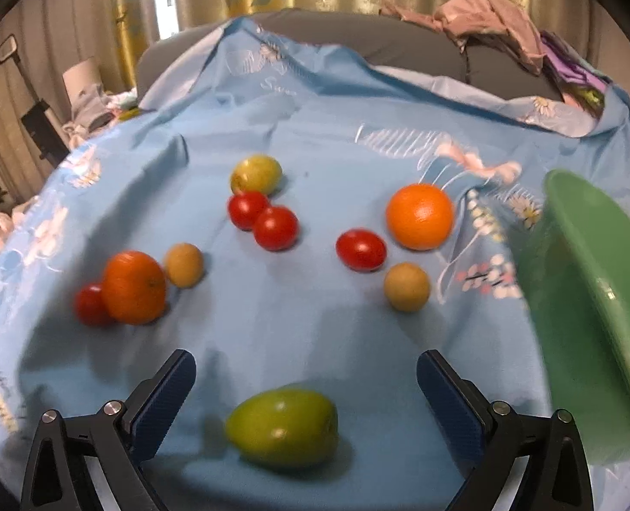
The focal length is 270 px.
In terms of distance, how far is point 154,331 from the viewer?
0.426ft

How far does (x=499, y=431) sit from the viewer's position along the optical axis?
49mm

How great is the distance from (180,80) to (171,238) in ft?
1.596

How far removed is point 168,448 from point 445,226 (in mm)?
190

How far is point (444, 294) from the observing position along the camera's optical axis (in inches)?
5.66

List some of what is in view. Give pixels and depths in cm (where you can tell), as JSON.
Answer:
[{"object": "red tomato", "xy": [89, 305], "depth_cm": 11.3}, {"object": "yellow-green fruit", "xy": [257, 174], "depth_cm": 19.1}, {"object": "green fruit", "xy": [281, 427], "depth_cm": 7.5}, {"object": "green bowl", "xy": [601, 307]}, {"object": "tan fruit", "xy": [406, 286], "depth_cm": 12.8}]

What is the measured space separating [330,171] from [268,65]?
37.3 cm

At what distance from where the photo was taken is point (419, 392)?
10.6 centimetres

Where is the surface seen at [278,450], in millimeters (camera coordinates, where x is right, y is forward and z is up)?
(-12, 71, -65)

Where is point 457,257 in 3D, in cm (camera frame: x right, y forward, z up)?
(9.1, 15.2, 0.0)

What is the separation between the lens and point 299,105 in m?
0.362

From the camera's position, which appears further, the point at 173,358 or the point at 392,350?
the point at 392,350

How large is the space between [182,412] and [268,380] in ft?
0.155

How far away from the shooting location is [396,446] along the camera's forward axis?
0.088m

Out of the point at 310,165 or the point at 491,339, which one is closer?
the point at 491,339

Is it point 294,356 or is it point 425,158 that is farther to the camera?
point 425,158

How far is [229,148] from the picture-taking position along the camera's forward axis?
0.814 ft

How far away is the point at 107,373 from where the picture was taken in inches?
4.25
